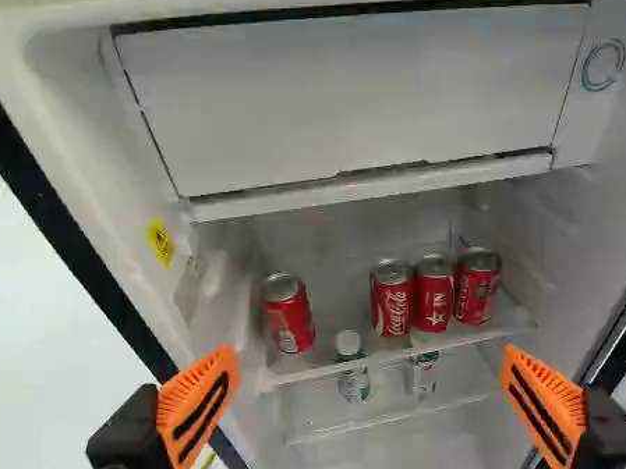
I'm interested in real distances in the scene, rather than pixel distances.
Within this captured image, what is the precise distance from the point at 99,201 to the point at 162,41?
105 mm

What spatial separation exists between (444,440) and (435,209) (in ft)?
1.618

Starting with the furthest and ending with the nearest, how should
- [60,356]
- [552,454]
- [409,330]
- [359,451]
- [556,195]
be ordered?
[60,356]
[359,451]
[409,330]
[556,195]
[552,454]

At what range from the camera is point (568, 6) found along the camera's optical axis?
23.5 centimetres

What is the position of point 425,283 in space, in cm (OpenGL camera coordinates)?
(14.2, -6.1, -40.2)

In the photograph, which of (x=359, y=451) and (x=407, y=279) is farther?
(x=359, y=451)

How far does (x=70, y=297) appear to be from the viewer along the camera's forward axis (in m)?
1.342

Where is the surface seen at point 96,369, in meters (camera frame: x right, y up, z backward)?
(-0.605, -0.388, -1.006)

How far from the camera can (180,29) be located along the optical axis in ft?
0.764

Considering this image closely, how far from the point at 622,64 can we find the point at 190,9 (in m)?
0.325

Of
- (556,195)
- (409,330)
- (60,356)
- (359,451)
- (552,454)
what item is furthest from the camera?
(60,356)

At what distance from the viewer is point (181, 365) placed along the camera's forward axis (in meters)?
0.273

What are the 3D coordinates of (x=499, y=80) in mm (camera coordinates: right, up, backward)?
(147, 122, -260)

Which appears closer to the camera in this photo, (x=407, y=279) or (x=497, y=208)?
(x=407, y=279)

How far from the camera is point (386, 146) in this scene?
0.281 metres

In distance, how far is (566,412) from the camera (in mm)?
103

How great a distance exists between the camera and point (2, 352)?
113.7 centimetres

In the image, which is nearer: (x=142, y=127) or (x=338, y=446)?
(x=142, y=127)

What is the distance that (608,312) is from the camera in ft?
0.968

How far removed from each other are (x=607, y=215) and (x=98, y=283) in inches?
16.75

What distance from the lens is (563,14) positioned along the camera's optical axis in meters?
0.238

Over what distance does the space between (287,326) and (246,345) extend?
57mm

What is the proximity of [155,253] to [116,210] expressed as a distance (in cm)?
4.3
